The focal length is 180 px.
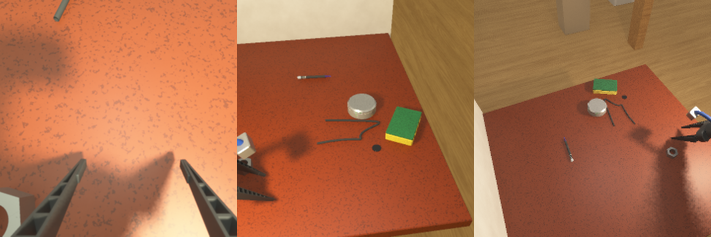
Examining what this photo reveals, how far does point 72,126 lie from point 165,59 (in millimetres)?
113

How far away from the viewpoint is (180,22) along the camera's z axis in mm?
191

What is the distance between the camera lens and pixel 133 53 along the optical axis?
0.594 feet

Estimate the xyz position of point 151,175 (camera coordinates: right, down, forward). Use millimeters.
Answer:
(27, 47, 141)

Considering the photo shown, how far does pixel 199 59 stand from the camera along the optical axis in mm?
174

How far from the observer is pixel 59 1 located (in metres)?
0.209

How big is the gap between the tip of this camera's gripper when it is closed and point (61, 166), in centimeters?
6.0

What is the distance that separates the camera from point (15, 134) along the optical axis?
6.30 inches

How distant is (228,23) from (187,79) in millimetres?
90

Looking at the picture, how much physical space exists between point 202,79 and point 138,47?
7.3 centimetres

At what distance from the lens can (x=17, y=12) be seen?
207mm

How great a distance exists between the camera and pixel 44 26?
0.199 metres

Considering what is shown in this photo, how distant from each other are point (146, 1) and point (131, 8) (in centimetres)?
2.0

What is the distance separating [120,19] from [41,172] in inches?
6.81

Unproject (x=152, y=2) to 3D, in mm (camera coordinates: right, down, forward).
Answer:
(40, -135, 203)

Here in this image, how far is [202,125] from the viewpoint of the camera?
0.152 metres

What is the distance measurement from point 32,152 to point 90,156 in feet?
0.159

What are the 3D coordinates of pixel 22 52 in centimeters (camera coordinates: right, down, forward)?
(-9.7, -6.8, 18.9)

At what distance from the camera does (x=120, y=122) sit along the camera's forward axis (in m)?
0.158
